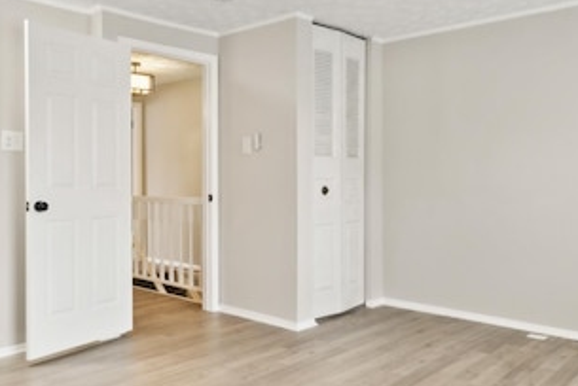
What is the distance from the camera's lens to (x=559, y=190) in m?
3.97

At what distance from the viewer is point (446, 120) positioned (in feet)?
14.9

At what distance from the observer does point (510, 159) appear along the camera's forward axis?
4202 millimetres

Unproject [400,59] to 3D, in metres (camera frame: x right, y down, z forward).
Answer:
(0.99, -1.18, 4.82)

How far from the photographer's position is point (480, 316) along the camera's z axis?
14.5 feet

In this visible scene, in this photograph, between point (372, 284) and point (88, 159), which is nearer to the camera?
point (88, 159)

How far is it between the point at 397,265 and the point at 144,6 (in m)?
2.98

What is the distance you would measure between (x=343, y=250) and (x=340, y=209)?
36 cm

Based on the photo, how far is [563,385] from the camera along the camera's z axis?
3.12 meters

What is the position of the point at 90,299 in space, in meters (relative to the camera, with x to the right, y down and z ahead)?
(-1.33, 0.71, 3.79)

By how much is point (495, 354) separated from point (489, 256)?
3.05 feet

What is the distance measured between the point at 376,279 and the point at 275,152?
155 cm

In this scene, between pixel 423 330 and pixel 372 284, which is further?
pixel 372 284

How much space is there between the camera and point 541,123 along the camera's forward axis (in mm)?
4035

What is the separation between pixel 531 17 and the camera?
4.02 metres

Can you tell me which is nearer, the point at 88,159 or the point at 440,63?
the point at 88,159

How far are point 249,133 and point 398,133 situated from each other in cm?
134

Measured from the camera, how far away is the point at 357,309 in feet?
15.8

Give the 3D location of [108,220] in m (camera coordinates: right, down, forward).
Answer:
(-1.25, 0.18, 3.90)

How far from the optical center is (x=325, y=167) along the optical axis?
14.7 ft

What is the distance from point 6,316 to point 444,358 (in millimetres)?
2829
